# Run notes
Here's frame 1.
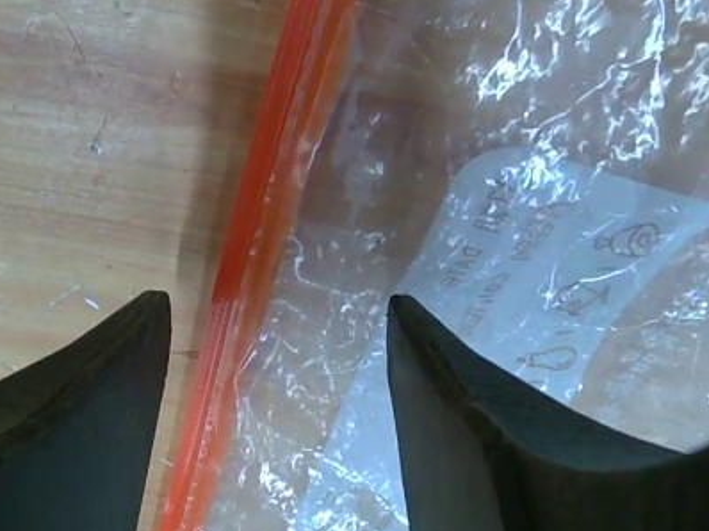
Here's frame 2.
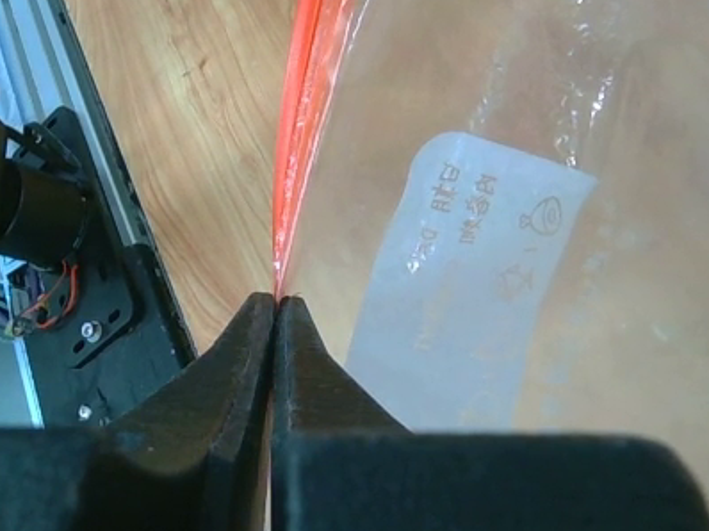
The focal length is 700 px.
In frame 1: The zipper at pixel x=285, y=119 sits 5.5 inches from the camera.
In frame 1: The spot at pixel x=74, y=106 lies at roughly 5.4 inches from the camera.
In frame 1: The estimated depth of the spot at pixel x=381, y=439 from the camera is 7.4 inches.
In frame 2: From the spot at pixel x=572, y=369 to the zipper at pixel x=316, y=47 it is 8.3 inches.
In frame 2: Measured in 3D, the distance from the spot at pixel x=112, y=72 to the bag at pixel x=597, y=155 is 14.2 inches.
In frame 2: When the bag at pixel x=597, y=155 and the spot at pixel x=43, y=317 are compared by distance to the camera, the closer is the bag at pixel x=597, y=155.
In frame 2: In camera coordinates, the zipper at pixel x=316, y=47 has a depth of 5.6 inches.
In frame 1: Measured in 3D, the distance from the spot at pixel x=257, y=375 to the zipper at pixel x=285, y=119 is 2.7 inches.
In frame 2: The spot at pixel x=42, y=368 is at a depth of 18.2 inches.
